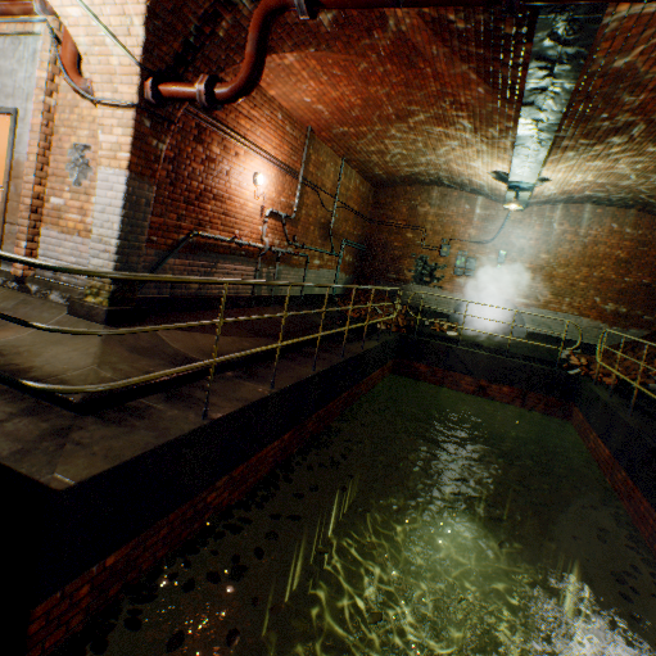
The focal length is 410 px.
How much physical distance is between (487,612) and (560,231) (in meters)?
10.1

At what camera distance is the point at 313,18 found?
13.3 ft

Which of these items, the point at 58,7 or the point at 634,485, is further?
the point at 634,485

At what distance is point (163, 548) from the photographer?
12.6ft

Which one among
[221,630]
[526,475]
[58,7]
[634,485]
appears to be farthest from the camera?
[526,475]

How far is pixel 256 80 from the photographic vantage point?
423 centimetres

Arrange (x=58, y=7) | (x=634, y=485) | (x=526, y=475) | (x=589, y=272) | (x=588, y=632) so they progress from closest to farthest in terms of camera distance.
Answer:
1. (x=58, y=7)
2. (x=634, y=485)
3. (x=588, y=632)
4. (x=526, y=475)
5. (x=589, y=272)

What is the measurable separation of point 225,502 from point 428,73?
6.45 m

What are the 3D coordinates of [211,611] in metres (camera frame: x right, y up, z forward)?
(-1.31, -3.19, 4.98)

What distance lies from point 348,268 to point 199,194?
7.57 m

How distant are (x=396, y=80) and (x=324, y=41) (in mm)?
1528

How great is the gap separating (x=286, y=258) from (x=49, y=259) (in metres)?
4.68

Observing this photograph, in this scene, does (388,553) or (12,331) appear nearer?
(12,331)

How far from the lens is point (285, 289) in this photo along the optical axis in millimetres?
9667

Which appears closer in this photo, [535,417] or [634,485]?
[634,485]

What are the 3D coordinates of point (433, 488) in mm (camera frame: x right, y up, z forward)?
(3017, -4497, 11876)

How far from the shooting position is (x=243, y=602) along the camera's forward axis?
579 cm

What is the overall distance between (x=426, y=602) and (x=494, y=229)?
33.5 ft

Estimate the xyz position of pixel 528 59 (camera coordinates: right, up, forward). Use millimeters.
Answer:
(2387, 3200, 4551)

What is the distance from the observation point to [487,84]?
218 inches

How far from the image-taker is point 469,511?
11.4 metres

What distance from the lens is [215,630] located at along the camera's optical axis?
5.20 m

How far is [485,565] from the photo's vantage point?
33.7ft
